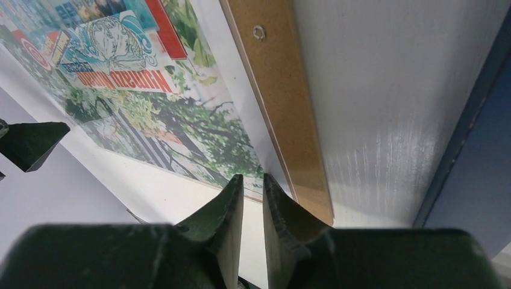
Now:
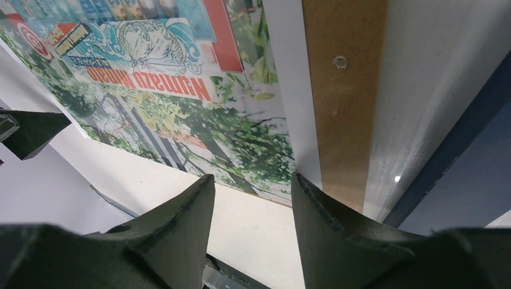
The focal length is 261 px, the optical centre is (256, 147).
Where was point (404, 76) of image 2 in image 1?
[321, 40]
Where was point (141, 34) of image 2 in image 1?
[105, 32]
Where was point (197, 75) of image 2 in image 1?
[155, 67]
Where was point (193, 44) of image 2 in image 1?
[143, 35]
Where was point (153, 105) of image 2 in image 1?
[132, 104]
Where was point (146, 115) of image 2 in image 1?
[130, 115]
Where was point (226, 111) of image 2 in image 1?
[186, 101]
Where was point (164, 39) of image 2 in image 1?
[122, 34]
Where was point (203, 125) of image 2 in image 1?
[174, 119]
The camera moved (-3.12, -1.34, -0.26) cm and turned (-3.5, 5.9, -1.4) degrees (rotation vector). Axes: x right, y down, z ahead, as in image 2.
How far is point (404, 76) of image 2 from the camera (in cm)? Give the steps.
Same point in image 1: (321, 40)
Lens distortion: small
Without the rotation = (321, 40) rotated by (3.5, -5.9, 1.4) degrees = (297, 25)
Parallax in x = 297 - 404 = -107 px
Pixels from centre = 297 - 256 = 41 px
Depth = (focal length * move right - pixels from centre * move ahead) / parallax = (261 * (-3.12) - 41 * (-0.26)) / (-107) = (-814.32 - (-10.66)) / (-107) = -803.66 / (-107) = 7.5 cm
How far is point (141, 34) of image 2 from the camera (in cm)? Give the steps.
Same point in image 1: (105, 32)
Lens distortion: small
Without the rotation = (105, 32) rotated by (3.5, -5.9, 1.4) degrees = (65, -1)
Parallax in x = 65 - 141 = -76 px
Pixels from centre = 65 - 256 = -191 px
Depth = (focal length * move right - pixels from centre * move ahead) / parallax = (261 * (-3.12) - (-191) * (-0.26)) / (-76) = (-814.32 - 49.66) / (-76) = -863.98 / (-76) = 11.4 cm
